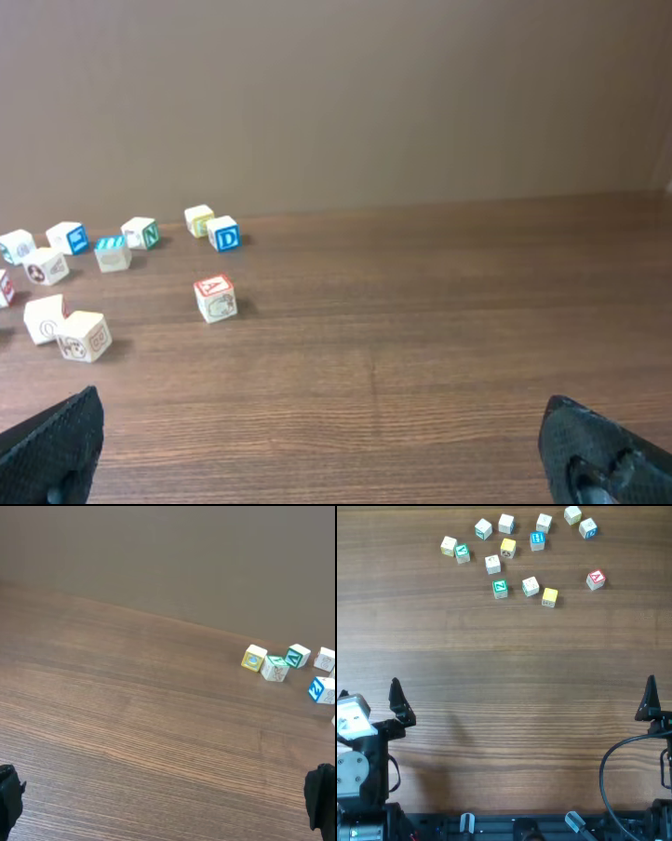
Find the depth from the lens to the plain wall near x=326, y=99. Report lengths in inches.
About 22 in.
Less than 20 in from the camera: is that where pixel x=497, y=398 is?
Yes.
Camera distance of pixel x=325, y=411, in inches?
About 13 in.
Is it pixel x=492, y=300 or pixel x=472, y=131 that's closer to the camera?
Pixel x=492, y=300.
